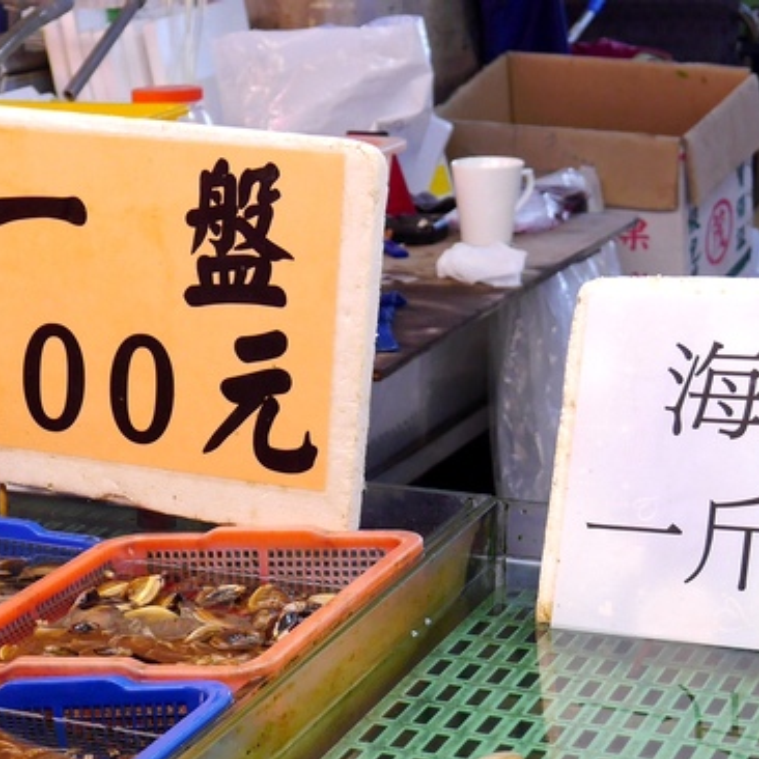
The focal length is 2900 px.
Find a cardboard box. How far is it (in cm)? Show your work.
Pixel: (631, 146)
Opposite edges: (473, 79), (751, 195)
Size in pixels = √((751 − 473)² + (195 − 79)²) = 301 px
Real size ≈ 38.4 cm
Distance = focal length × real size ÷ size in pixels = 2900 × 38.4 ÷ 301 = 370.0 cm
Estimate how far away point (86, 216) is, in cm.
171.1
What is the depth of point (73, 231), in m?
1.717
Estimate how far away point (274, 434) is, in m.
1.687
